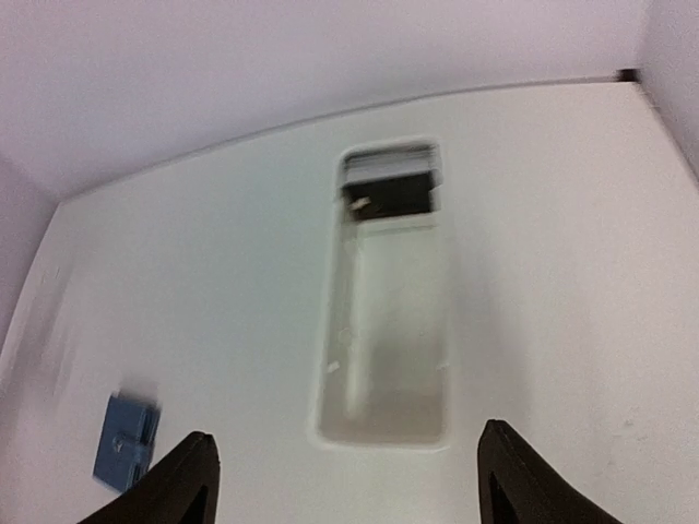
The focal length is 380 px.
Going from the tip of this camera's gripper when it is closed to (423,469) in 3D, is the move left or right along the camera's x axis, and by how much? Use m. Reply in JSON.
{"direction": "right", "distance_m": 0.063}

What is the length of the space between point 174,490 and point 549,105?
0.505m

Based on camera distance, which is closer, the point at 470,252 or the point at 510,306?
the point at 510,306

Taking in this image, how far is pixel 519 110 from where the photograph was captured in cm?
40.2

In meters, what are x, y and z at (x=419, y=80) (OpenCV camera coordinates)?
(0.107, -0.251, 0.468)

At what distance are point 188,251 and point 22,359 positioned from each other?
16.25 inches

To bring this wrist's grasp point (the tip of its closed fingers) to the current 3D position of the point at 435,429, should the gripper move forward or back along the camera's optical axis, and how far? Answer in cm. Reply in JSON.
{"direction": "forward", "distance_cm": 17.3}

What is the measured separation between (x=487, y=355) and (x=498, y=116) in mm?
291

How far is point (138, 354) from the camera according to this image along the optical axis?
39.6cm

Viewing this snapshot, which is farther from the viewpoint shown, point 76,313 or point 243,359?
point 76,313

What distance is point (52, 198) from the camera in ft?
2.289

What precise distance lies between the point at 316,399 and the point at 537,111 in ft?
1.340

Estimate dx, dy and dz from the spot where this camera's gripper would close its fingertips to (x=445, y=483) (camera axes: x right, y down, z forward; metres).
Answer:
(0.079, 0.114, 0.150)

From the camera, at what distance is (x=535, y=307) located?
28.7 cm

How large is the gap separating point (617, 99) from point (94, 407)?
0.777m

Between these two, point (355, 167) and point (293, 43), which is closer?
point (355, 167)

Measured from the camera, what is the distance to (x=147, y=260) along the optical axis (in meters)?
0.473

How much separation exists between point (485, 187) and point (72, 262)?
658mm

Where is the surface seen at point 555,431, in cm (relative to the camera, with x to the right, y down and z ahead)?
(16.2, 12.8, 23.4)

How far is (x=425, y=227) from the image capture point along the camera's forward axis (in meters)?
0.359

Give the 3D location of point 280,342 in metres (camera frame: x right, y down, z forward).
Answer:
(-0.058, 0.075, 0.348)

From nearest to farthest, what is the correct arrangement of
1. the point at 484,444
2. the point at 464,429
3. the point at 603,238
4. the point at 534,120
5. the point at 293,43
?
the point at 484,444, the point at 464,429, the point at 603,238, the point at 534,120, the point at 293,43

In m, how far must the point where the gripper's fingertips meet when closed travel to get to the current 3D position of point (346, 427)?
0.212

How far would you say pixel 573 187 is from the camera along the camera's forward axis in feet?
1.077

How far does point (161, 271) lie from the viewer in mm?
452

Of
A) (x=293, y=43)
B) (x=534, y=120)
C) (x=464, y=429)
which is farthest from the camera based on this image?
(x=293, y=43)

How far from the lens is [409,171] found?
1.059 ft
